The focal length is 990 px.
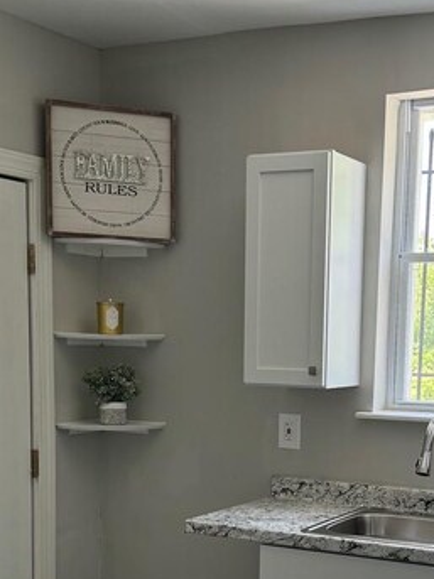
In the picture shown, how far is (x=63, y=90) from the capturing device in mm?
3859

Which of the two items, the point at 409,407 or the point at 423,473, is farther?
the point at 409,407

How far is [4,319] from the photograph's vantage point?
3.53 m

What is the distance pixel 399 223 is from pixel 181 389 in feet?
3.37

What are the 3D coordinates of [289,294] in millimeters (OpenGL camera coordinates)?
(240, -20, -3306)

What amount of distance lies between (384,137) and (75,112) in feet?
3.59

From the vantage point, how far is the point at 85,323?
154 inches

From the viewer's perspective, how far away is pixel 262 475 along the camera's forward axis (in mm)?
3635

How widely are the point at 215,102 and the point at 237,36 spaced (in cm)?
24

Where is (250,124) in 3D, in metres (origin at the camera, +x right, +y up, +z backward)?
(0.13, 0.59, -3.74)

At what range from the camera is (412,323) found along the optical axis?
11.5ft

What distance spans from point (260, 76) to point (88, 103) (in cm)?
63

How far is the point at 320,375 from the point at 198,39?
139 cm

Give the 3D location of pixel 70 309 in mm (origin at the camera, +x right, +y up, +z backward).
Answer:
(-551, -84, -3829)

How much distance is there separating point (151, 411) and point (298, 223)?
1030 millimetres

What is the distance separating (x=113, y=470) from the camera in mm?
3954

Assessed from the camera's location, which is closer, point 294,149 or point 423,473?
point 423,473

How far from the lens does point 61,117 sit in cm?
369

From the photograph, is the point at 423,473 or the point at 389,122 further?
the point at 389,122

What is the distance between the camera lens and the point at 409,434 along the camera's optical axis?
337 centimetres

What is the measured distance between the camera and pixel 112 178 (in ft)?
12.3
